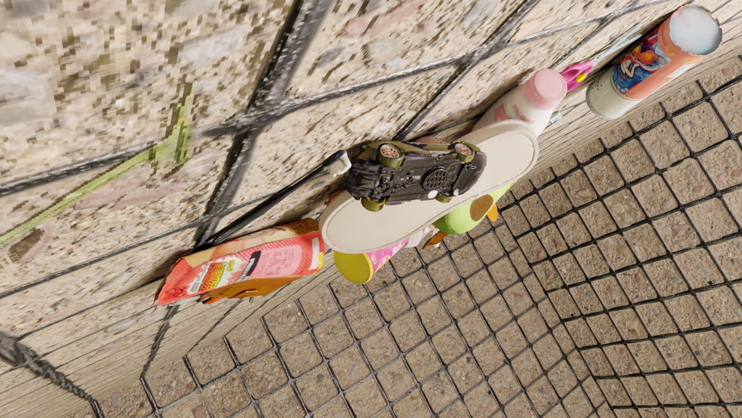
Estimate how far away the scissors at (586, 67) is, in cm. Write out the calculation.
Edges: (565, 80), (642, 24)
Physical size across the view ~ 11.8 cm
Size in the image = sqrt((642 - 565)**2 + (80 - 24)**2) = 95 px
Focal length ~ 530 px
Distance from the camera = focal length * physical size / size in the image = 530 * 11.8 / 95 = 65.8 cm
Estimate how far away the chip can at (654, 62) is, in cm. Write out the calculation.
Edges: (595, 113), (713, 15)
Physical size across the view ~ 21.4 cm
Size in the image = sqrt((713 - 595)**2 + (113 - 15)**2) = 153 px
Distance from the camera = focal length * physical size / size in the image = 530 * 21.4 / 153 = 74.1 cm
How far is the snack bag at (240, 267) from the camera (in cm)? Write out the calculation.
Edges: (156, 297), (324, 244)
Physical size across the view ~ 21.0 cm
Size in the image = sqrt((324 - 156)**2 + (297 - 244)**2) = 176 px
Distance from the camera = focal length * physical size / size in the image = 530 * 21.0 / 176 = 63.2 cm
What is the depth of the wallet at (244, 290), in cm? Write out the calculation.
Edges: (201, 295), (292, 281)
Physical size across the view ~ 14.6 cm
Size in the image = sqrt((292 - 201)**2 + (295 - 281)**2) = 92 px
Distance from the camera = focal length * physical size / size in the image = 530 * 14.6 / 92 = 84.1 cm
